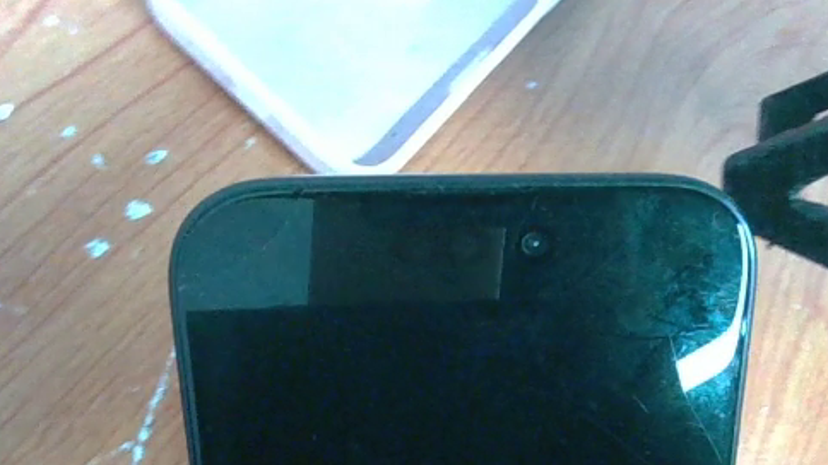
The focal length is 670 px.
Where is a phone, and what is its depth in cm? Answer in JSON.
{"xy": [462, 387], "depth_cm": 8.5}
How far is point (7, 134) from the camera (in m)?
0.144
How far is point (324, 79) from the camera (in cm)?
17.2
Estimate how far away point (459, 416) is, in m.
0.086
